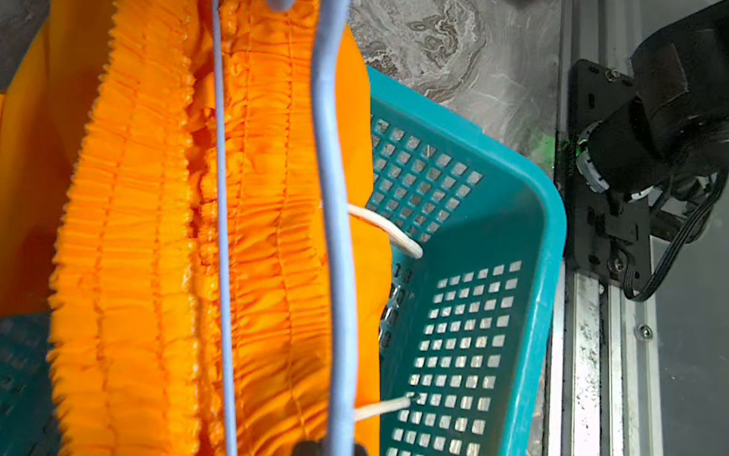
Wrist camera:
From the camera's viewpoint, the closer of pixel (621, 349) and pixel (88, 372) is pixel (88, 372).
Measured point to point, pixel (450, 98) and pixel (566, 305) are 18.3 cm apart.
Pixel (621, 349) and pixel (272, 229) are 35.3 cm apart.
The scene depth at pixel (126, 259) is 12.3 cm.
